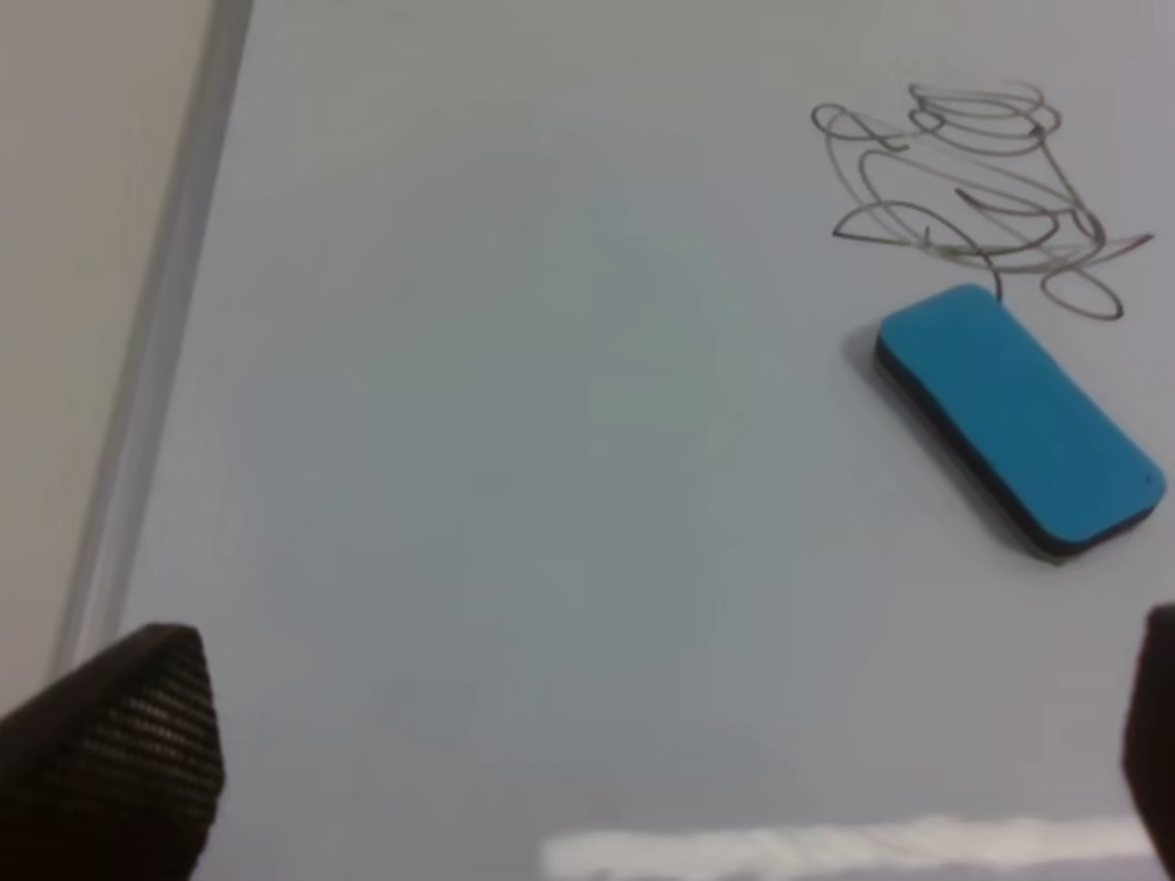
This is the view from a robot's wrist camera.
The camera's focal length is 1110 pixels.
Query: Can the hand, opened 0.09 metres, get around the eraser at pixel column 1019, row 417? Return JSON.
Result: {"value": true}
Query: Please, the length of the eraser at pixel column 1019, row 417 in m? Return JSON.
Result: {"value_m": 0.106}
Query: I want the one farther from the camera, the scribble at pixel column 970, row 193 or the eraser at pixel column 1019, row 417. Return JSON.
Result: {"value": "scribble"}
